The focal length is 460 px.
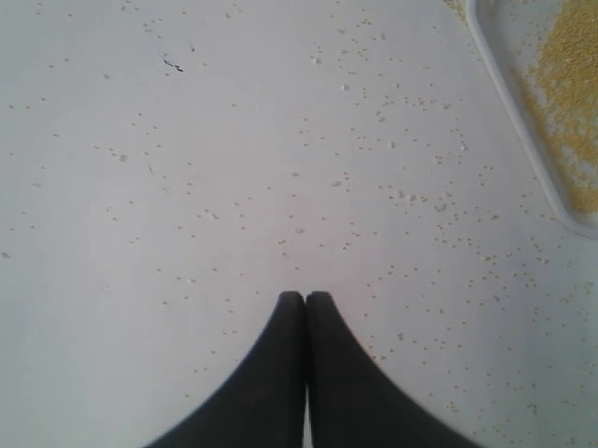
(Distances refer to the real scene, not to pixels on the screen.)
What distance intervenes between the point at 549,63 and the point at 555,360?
0.201 meters

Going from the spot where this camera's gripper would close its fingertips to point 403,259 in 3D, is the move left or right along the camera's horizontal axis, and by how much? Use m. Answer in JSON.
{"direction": "right", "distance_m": 0.068}

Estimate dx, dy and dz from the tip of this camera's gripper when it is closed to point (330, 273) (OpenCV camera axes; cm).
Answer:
(2.0, 1.4, 18.2)

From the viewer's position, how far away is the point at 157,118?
30.1 cm

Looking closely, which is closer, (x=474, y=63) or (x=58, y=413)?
(x=58, y=413)

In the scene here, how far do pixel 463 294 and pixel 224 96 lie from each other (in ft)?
0.676

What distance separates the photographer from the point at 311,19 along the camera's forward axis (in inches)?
12.38

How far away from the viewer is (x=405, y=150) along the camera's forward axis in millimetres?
312

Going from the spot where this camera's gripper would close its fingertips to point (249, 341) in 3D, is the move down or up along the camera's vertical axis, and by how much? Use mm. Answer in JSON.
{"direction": "down", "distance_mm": 56}

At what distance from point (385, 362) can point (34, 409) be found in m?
0.218

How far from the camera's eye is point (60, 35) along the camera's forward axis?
30.1 cm

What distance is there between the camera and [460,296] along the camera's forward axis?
306 mm

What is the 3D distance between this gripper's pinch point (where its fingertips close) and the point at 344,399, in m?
0.049

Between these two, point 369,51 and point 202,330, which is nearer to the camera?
point 202,330

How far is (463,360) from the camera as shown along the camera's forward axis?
0.303 metres

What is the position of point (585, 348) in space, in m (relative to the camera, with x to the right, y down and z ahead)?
(0.192, 0.097, 0.310)

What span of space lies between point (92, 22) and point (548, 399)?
1.273ft

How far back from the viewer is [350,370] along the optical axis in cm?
8.0

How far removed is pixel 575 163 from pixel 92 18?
0.336 meters

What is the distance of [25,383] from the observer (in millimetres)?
282

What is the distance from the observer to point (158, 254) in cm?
29.4

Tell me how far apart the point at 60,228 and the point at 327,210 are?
0.556 ft

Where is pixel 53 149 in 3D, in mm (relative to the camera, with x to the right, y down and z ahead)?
(-155, -34, 295)

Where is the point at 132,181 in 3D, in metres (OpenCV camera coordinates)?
(-0.106, -0.014, 0.297)
